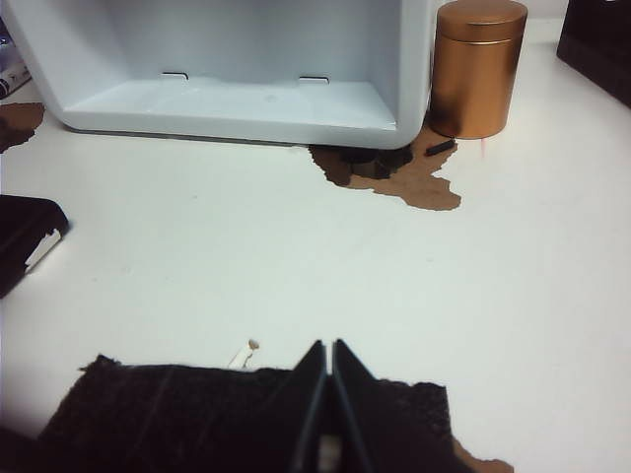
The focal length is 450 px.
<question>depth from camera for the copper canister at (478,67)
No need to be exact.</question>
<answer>Approximately 24 centimetres.</answer>
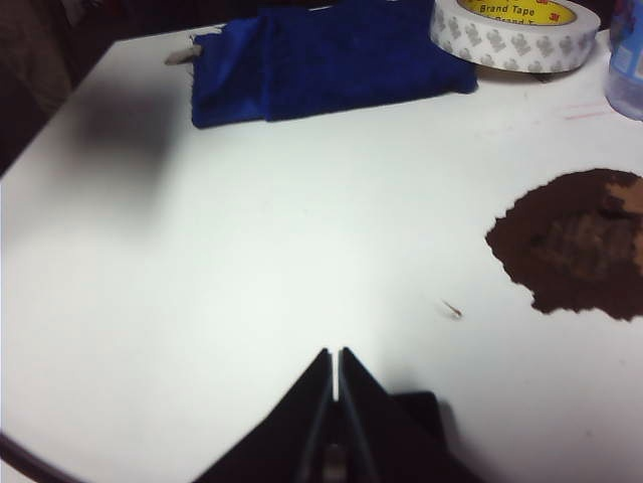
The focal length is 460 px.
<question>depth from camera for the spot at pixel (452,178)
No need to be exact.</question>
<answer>Approximately 25 centimetres.</answer>
